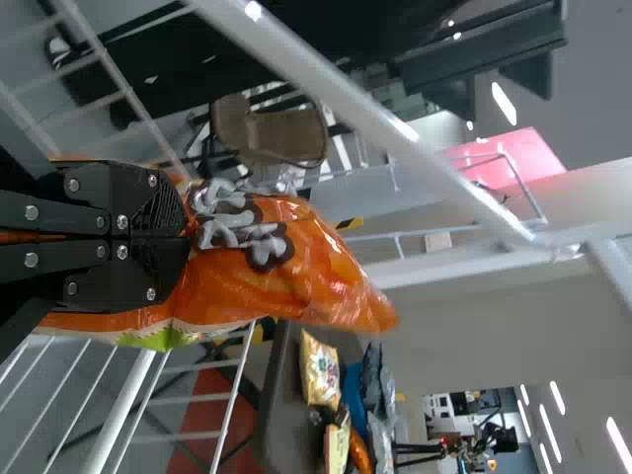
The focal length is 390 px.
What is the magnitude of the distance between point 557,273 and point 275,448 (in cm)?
121.5

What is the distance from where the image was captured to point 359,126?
223 mm

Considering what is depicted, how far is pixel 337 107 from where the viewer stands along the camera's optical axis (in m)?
0.22

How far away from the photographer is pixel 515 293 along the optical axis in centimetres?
153.6

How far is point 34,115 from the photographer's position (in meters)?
1.32

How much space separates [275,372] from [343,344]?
0.52 m

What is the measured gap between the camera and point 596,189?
177.5 centimetres

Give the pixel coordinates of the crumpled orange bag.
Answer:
(286, 267)

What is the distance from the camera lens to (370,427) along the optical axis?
118.5cm

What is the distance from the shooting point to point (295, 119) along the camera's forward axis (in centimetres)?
201.3

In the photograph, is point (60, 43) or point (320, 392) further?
point (60, 43)

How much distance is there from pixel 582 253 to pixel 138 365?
0.34m

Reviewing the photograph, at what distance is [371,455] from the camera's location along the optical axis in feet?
3.77

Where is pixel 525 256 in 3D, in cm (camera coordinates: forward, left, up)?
(26.6, -14.1, -1.5)

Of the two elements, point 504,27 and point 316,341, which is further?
point 504,27

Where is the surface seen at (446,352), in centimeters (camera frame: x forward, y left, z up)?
(180.9, -58.9, -54.9)

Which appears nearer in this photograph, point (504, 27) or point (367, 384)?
point (367, 384)

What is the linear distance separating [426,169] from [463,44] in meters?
1.77
